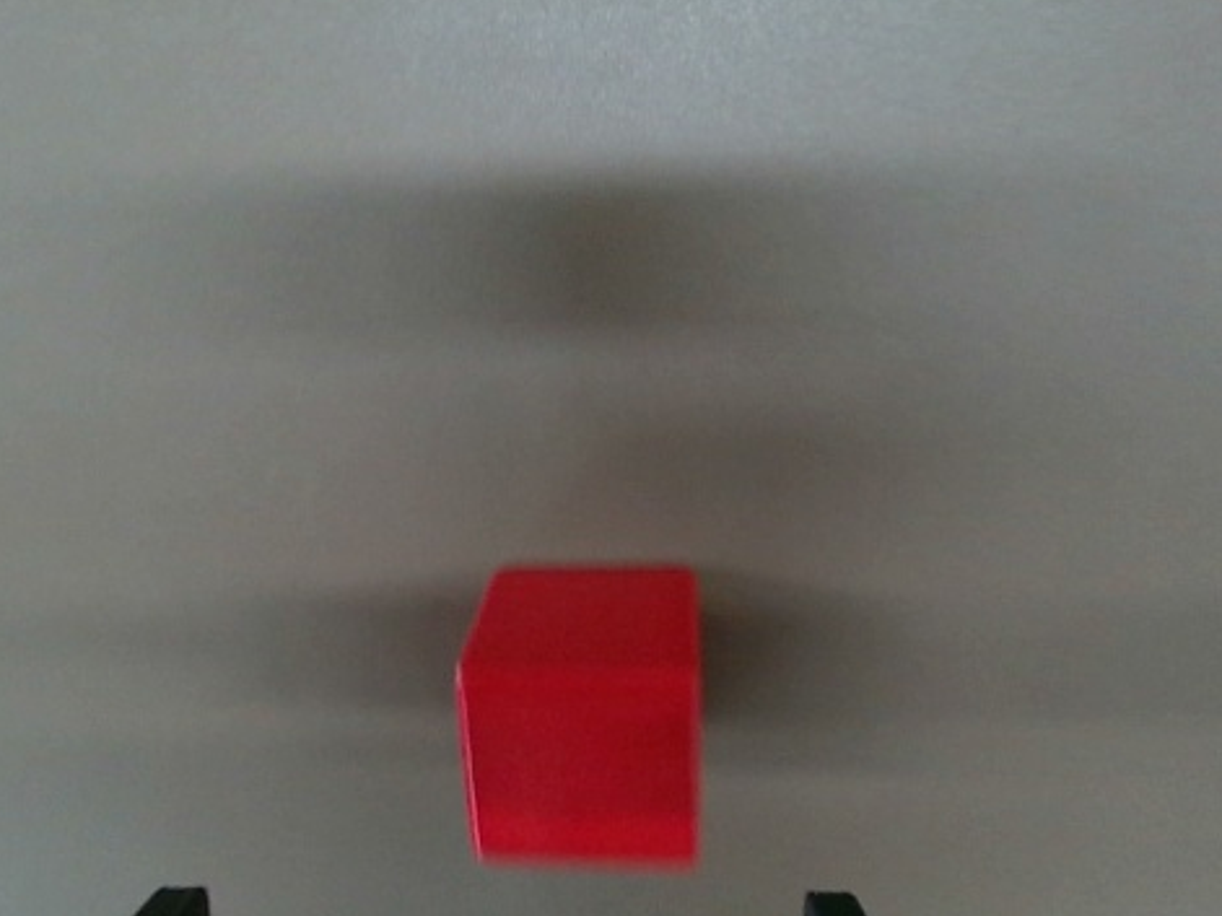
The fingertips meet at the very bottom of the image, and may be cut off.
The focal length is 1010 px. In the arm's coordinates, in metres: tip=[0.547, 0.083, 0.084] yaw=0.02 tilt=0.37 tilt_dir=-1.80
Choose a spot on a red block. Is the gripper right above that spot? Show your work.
Red block: pixel (579, 683)
Going straight down, the gripper lands at: (537, 771)
Gap right in the image ≈ 0.009 m
Gap up in the image ≈ 0.020 m
Image right, in the arm's axes = (cos(yaw), sin(yaw)) = (cos(0.02), sin(0.02)) = (1.000, 0.020)
Image up, in the arm's axes = (-sin(yaw), cos(yaw)) = (-0.020, 1.000)
Move = gap right × image right + gap up × image up = 0.009 × (1.000, 0.020) + 0.020 × (-0.020, 1.000) = (0.009, 0.020) m
Target = tip + move = (0.547, 0.083) + (0.009, 0.020) = (0.556, 0.103) m
Distance to move = √(0.009² + 0.020²) = 0.022 m
Lined up (within 0.02 m)? 0.022 ≥ 0.02, so no
